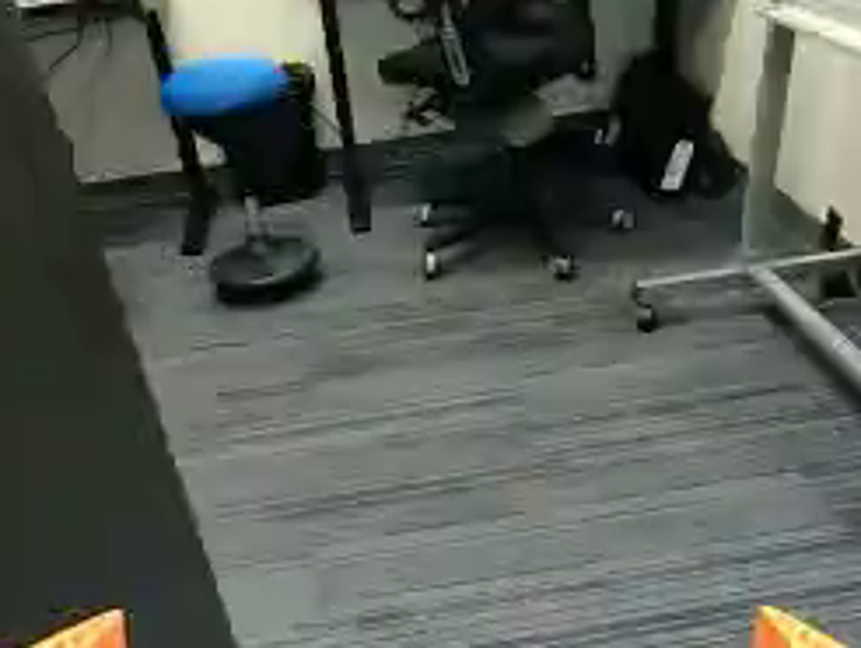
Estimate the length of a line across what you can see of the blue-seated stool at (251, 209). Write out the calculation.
Physical span ≈ 60.8 cm
Endpoints: (233, 59), (262, 299)
Span in pixels = √((262 − 233)² + (299 − 59)²) = 242 px
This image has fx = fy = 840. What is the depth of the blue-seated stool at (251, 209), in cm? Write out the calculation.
Depth = focal length × physical span / span in pixels = 840 × 60.8 / 242 = 211.0 cm
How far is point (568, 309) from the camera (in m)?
2.144
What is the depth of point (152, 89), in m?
2.965
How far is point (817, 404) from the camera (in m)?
1.712
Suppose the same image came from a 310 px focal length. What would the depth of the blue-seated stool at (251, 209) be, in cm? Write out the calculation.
Depth = focal length × physical span / span in pixels = 310 × 60.8 / 242 = 77.9 cm
